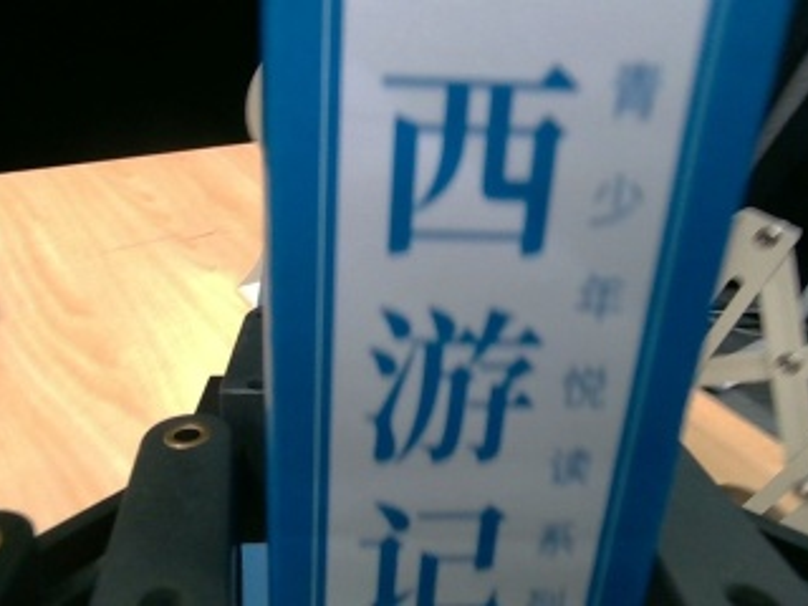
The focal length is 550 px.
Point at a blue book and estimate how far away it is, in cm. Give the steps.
Pixel: (511, 137)
Endpoints: (268, 303), (708, 303)
Span in the image = 708 - 268 = 440 px
True span ≈ 3.8 cm
Distance from the camera = focal length × true span / span in the image = 550 × 3.8 / 440 = 4.8 cm
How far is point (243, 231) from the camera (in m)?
0.464
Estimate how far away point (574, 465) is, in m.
0.053
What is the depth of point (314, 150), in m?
0.044
